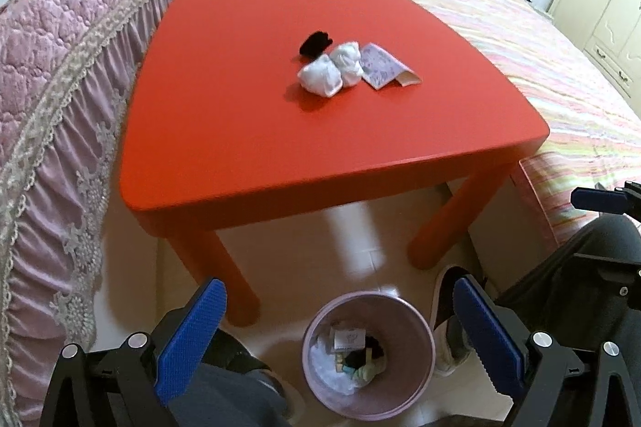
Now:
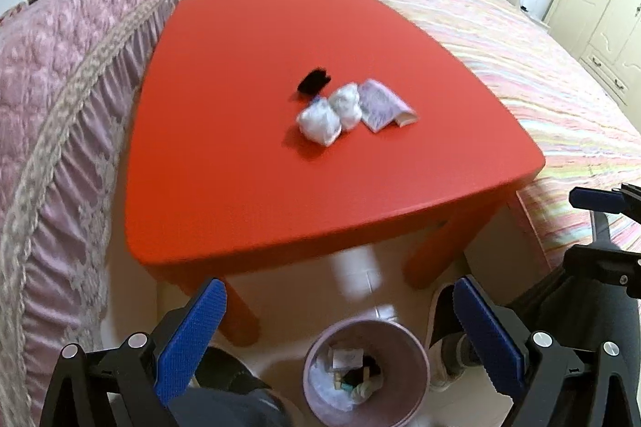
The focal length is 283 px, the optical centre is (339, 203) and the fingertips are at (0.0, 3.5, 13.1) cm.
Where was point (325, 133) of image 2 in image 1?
[326, 84]
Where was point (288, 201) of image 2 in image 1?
[287, 148]
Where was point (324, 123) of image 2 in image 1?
[325, 74]
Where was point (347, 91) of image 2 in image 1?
[348, 47]
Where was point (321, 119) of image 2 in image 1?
[322, 71]
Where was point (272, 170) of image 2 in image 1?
[273, 120]
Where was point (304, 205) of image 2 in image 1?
[304, 152]
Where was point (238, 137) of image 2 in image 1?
[239, 93]
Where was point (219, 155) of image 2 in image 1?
[219, 109]
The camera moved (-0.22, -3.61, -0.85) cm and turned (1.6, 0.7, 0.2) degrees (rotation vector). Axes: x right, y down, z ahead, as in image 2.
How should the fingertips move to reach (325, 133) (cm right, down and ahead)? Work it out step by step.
Match in image 1: (326, 84)
Lens distortion: too large to triangulate
Depth ≈ 25.1 cm
Right of the camera = (x - centre x) × depth / focal length = (325 - 339) × 25.1 / 283 = -1.2 cm
Down from the camera = (y - centre y) × depth / focal length = (133 - 203) × 25.1 / 283 = -6.2 cm
From the fingertips = (right, down, depth) - fingertips = (-1.2, -6.2, 25.1) - (0.0, 3.5, 13.1) = (-1.2, -9.7, 12.0) cm
If I closed now, would that point be between the fingertips? no
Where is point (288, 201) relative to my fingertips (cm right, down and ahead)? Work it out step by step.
Match in image 1: (287, 148)
Lens distortion: small
Corrected for the turn = (287, 148) rotated by (-1.6, -0.7, -0.2) degrees = (284, 156)
Parallax in y = 156 - 201 = -45 px
Pixels from centre = 156 - 203 = -47 px
Depth = (focal length × move down - pixels from centre × move ahead) / parallax = (283 × (-3.61) - (-47) × (-0.85)) / (-45) = (-1021.63 - 39.95) / (-45) = -1061.58 / (-45) = 23.6 cm
Right of the camera ≈ -4.4 cm
Down from the camera ≈ -0.1 cm
From the fingertips = (right, down, depth) - fingertips = (-4.4, -0.1, 23.6) - (0.0, 3.5, 13.1) = (-4.4, -3.6, 10.5) cm
If I closed now, would that point be between the fingertips? no
